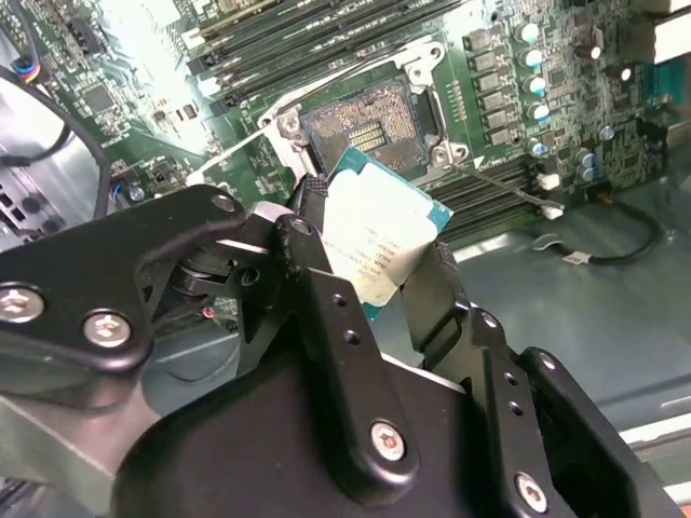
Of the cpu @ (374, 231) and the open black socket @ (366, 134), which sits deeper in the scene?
open black socket
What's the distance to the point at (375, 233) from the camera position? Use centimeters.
15
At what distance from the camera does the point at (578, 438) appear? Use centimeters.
10
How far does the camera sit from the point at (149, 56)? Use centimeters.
21
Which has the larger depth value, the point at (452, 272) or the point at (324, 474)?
point at (452, 272)
